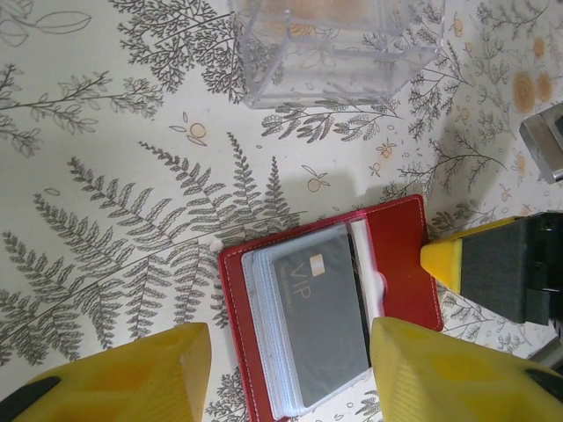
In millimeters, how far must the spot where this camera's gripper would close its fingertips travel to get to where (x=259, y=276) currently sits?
82

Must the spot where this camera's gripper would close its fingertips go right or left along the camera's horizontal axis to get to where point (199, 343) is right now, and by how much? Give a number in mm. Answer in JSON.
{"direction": "left", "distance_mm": 23}

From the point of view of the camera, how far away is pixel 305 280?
0.19 meters

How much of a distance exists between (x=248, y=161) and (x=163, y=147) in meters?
0.04

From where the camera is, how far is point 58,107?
14.0 centimetres

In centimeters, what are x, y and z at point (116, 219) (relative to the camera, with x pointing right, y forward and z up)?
(-7.5, 15.2, -0.3)

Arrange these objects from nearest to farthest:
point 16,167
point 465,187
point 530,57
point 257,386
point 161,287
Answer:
point 16,167 → point 161,287 → point 257,386 → point 465,187 → point 530,57

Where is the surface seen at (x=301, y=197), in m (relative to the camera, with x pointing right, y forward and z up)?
(0.010, 0.200, 0.008)

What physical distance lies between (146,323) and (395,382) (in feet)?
0.40

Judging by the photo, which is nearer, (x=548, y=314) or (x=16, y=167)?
(x=16, y=167)

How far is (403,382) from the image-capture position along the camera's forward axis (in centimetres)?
7.0

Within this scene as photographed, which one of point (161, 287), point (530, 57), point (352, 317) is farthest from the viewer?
point (530, 57)

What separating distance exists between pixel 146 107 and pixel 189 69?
0.03 meters

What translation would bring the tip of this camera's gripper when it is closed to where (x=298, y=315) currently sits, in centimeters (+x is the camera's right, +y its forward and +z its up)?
(0.6, 9.2, -2.2)

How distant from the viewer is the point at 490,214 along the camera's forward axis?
0.30m

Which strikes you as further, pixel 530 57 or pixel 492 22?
pixel 530 57

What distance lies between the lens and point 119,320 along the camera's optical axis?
0.501 feet

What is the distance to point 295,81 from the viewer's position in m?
0.19

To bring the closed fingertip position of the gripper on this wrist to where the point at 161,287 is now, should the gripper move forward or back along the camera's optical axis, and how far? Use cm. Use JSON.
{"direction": "forward", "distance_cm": 6.8}

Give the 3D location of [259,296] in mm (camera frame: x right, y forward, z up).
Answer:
(-13, 177, -44)

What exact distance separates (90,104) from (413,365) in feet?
0.51

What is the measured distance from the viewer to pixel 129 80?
15.3 centimetres

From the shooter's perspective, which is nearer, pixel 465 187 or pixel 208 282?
pixel 208 282

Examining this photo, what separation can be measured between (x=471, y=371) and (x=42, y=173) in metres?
0.16

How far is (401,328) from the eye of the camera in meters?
0.08

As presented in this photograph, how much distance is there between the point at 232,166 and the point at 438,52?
0.620 ft

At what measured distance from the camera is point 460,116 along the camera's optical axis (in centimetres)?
27.3
